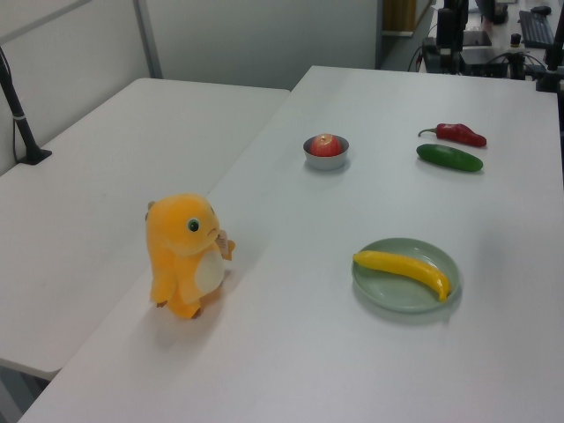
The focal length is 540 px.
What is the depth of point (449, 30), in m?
0.89
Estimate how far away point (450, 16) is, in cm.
88.1
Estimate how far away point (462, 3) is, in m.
0.94
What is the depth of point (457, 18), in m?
0.92
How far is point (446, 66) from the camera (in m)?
0.95
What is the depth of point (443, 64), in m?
0.94
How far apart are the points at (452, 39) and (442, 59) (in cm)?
3.7
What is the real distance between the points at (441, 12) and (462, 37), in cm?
13.3
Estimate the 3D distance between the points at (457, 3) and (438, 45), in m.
0.08
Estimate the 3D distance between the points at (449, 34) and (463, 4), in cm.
8.8
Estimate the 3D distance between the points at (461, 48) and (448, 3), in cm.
12.8
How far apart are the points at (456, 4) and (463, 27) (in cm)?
9.2
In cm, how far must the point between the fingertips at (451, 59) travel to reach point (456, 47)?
4.4
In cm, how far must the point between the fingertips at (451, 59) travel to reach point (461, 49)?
4.4
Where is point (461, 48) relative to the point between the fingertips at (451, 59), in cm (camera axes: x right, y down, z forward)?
2.6, -2.8, 2.3
